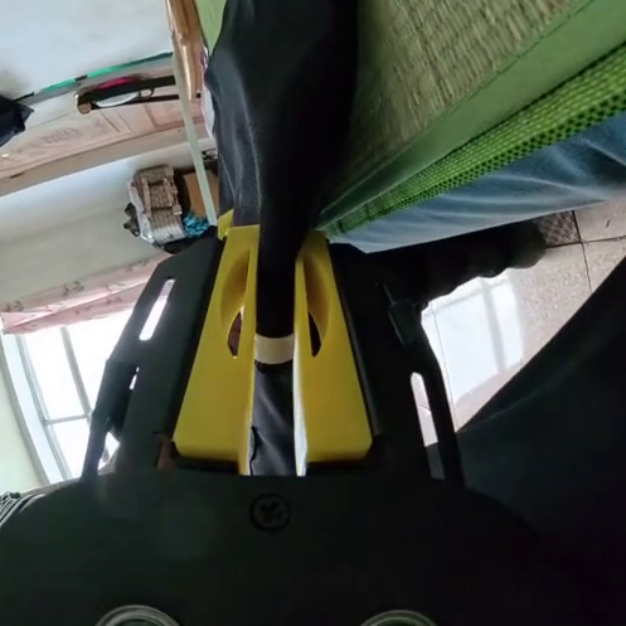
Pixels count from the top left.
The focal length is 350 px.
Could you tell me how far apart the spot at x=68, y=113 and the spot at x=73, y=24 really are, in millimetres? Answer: 742 millimetres
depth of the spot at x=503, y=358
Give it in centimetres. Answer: 106 centimetres
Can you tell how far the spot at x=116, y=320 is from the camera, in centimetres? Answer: 353 centimetres
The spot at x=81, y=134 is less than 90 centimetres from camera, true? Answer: No
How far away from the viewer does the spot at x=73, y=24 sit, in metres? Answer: 0.83 metres
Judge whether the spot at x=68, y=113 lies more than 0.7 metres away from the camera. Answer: Yes
